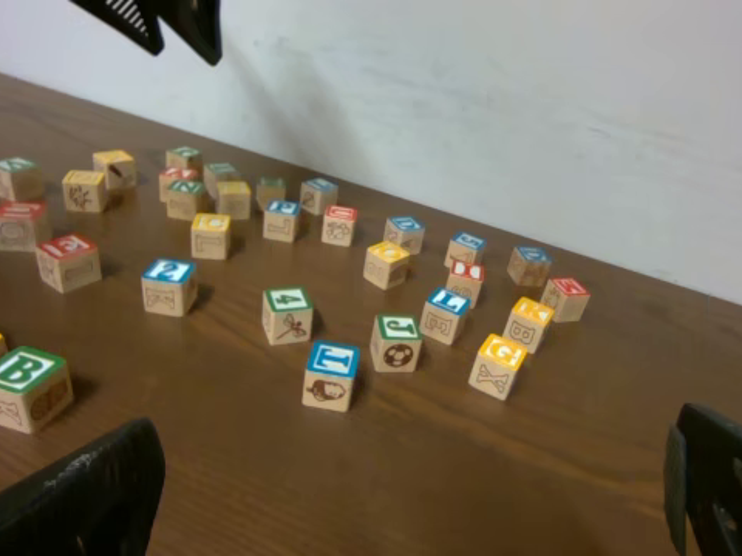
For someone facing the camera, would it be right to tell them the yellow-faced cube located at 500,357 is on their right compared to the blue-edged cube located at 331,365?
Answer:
no
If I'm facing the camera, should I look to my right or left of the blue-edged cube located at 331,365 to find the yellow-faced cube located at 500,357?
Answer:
left
